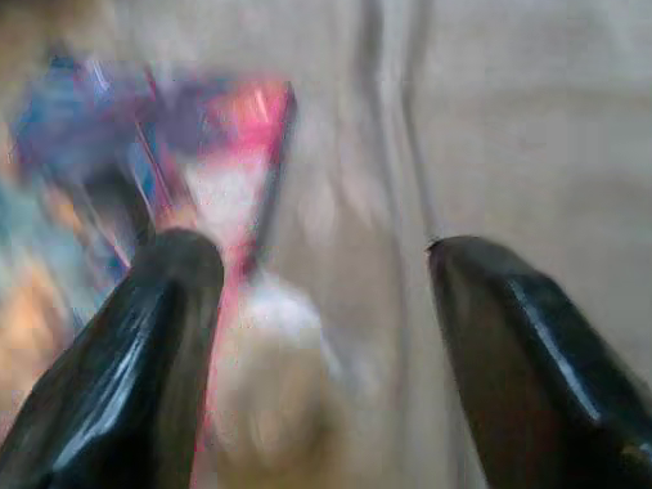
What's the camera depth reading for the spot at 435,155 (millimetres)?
280
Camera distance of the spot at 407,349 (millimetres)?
225
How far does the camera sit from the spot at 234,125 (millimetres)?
279
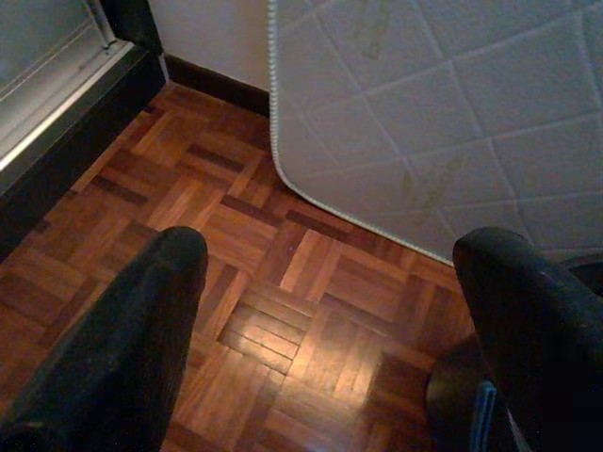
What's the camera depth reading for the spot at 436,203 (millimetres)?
561
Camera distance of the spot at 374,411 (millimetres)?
559
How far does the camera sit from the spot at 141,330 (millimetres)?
64
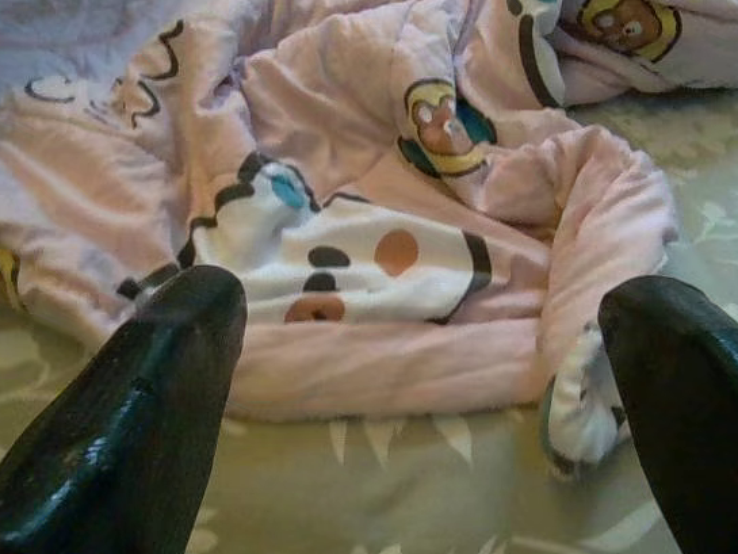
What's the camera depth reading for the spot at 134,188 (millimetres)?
322
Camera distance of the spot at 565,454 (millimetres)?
233
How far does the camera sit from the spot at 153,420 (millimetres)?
64
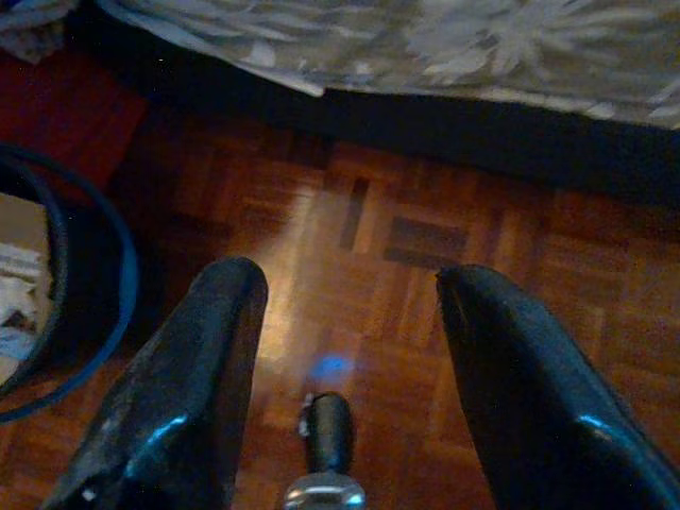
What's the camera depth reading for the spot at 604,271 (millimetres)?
655
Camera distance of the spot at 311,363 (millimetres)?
675
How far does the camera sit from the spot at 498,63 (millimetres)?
380
